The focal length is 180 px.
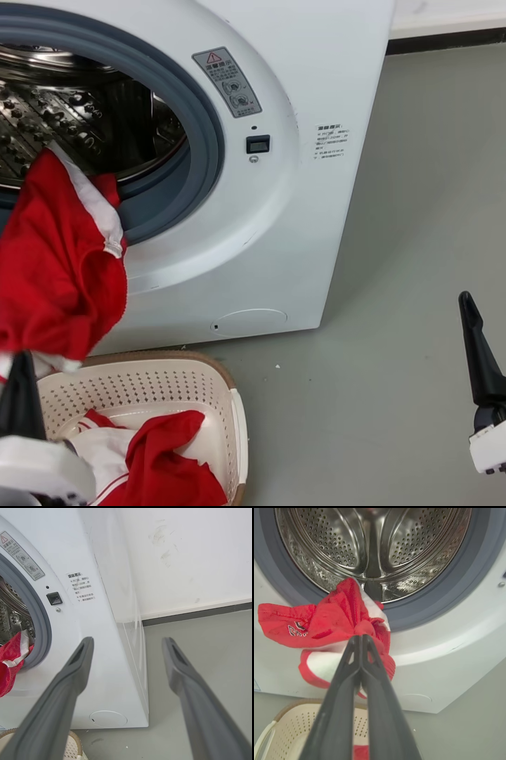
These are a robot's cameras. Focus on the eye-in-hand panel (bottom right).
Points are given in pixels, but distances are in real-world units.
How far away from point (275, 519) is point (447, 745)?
27.19 inches

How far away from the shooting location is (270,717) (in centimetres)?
46.5

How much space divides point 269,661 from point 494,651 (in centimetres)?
47.2

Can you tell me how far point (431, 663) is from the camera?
0.388m

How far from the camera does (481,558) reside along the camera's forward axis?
252mm

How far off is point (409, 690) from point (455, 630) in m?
0.207

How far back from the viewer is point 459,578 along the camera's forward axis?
0.281 meters

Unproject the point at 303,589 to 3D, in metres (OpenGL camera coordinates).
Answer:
(-0.138, 0.080, -0.311)

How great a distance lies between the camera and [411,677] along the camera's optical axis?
1.402 ft

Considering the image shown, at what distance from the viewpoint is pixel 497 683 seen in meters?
0.769

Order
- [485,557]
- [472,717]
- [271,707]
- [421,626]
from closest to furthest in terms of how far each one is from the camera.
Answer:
1. [485,557]
2. [421,626]
3. [271,707]
4. [472,717]

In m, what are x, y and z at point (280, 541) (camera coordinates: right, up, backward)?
(-0.171, 0.161, -0.291)

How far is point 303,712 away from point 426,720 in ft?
1.259

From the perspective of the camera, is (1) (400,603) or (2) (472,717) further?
(2) (472,717)

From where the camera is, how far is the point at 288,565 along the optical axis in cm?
30.8

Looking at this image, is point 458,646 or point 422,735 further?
point 422,735

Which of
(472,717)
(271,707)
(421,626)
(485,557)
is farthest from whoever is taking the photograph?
(472,717)

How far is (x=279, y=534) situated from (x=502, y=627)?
40.9cm

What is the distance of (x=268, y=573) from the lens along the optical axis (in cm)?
26.4

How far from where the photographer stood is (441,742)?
55.6cm

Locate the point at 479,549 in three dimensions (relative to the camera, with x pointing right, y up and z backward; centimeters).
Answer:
(13.3, 11.3, -24.6)

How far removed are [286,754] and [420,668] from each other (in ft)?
1.262
